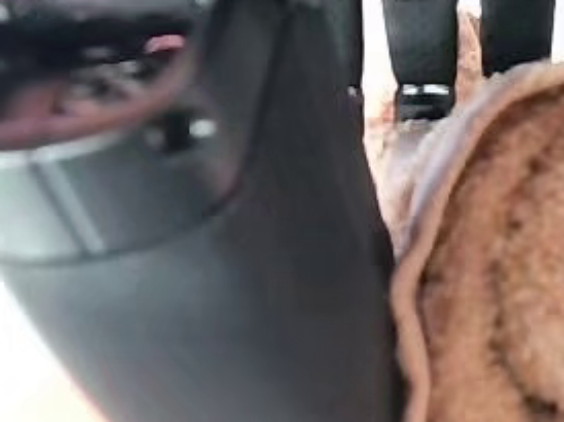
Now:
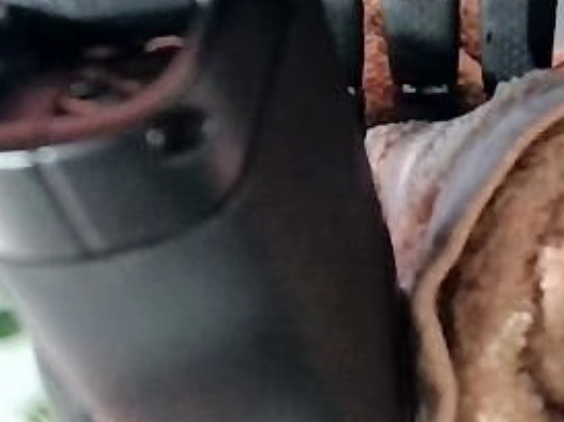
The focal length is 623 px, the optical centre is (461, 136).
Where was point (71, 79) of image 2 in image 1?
on the gripper
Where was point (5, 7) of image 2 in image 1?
on the gripper
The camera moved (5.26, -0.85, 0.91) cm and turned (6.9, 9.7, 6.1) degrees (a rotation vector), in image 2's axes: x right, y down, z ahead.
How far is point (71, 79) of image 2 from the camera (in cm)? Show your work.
Same point in image 1: it moves with the camera, so can't triangulate
Depth by eye ≈ 5.8 cm
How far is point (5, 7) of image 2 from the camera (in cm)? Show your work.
Same point in image 1: it moves with the camera, so can't triangulate
Depth by eye ≈ 5.8 cm
